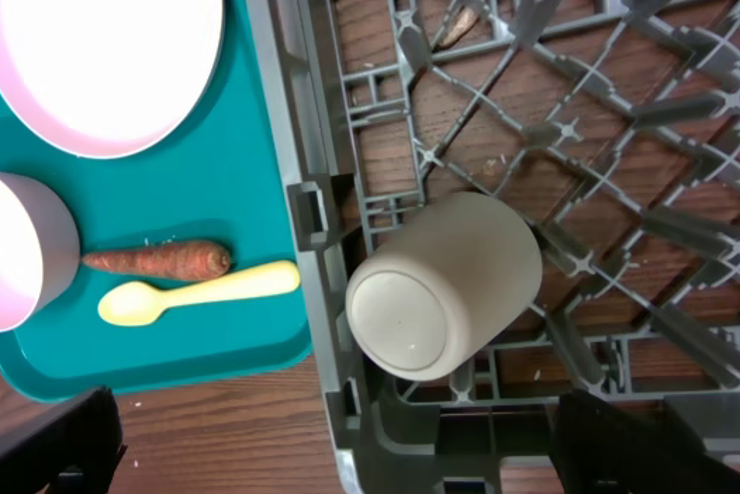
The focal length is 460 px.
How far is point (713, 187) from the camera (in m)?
0.24
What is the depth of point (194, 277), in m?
0.30
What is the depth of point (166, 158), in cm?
31.6
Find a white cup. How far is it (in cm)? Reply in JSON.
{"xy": [443, 286], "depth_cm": 16.7}
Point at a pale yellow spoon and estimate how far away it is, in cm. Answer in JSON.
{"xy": [134, 303], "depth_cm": 33.1}
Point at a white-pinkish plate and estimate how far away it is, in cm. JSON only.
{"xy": [100, 58], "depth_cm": 31.0}
